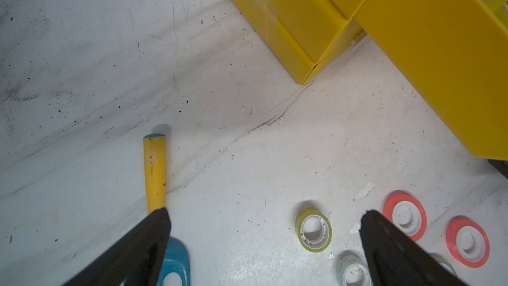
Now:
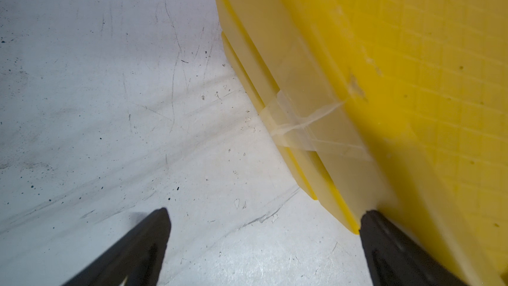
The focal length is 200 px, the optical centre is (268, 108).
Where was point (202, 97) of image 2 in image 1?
[201, 22]
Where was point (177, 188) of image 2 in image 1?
[187, 101]
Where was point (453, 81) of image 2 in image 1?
out of view
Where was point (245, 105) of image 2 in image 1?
[241, 24]
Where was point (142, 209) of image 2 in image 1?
[157, 122]
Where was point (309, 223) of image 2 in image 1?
[316, 122]
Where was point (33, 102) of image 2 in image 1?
[55, 42]
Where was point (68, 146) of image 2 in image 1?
[87, 75]
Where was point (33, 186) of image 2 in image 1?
[60, 111]
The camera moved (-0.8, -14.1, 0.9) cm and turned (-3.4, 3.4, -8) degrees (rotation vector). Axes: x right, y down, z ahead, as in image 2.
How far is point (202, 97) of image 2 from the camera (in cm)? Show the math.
Match in image 1: (201, 22)
Lens distortion: small, but non-square pixels can throw off triangulation
Depth ~ 28.2 cm
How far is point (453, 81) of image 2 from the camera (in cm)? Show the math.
Match in image 1: out of view, so can't triangulate
Depth ~ 7.8 cm
